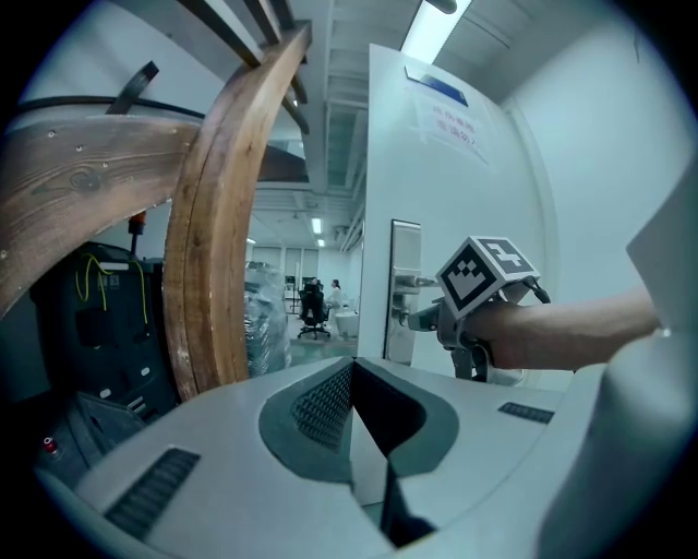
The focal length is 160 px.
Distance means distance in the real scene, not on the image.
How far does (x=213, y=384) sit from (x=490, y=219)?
0.83m

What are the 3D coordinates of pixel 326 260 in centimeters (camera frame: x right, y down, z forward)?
(-53.3, -37.9, 350.6)

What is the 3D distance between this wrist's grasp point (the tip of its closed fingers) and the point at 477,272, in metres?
0.13

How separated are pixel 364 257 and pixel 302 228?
3.42m

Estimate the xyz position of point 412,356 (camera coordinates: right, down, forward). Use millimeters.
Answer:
(138, 177, 340)

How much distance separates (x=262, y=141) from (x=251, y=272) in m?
0.58

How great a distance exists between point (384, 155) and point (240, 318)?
53.6 centimetres

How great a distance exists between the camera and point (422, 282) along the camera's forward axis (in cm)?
28.0

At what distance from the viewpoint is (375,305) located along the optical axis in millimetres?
323

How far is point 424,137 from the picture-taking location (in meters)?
0.34

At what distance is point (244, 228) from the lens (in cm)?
38.2

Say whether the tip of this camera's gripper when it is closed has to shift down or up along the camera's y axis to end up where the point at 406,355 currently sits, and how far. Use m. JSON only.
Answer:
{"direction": "down", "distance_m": 0.116}

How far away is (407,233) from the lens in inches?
12.85

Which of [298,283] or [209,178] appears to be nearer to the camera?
[209,178]

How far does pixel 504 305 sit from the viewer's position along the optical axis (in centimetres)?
12.6

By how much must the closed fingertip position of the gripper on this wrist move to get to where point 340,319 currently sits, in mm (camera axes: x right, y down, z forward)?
(-220, 778, 3132)

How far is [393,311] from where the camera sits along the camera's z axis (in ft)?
1.06

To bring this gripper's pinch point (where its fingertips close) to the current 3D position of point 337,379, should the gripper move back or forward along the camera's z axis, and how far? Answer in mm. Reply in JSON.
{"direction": "back", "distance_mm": 25}

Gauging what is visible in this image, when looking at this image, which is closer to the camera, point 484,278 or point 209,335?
point 484,278

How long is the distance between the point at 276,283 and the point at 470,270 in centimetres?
100.3

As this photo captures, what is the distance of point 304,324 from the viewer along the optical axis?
3458 mm

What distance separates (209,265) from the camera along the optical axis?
26.4cm

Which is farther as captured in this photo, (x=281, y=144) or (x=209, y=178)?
(x=281, y=144)

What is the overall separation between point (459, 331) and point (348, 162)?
233.2cm

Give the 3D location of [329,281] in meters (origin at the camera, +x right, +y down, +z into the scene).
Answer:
(-0.460, 0.068, 3.502)

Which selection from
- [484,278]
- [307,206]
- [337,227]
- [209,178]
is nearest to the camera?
[484,278]

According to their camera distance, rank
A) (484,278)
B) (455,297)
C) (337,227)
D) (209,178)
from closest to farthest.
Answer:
(484,278) → (455,297) → (209,178) → (337,227)
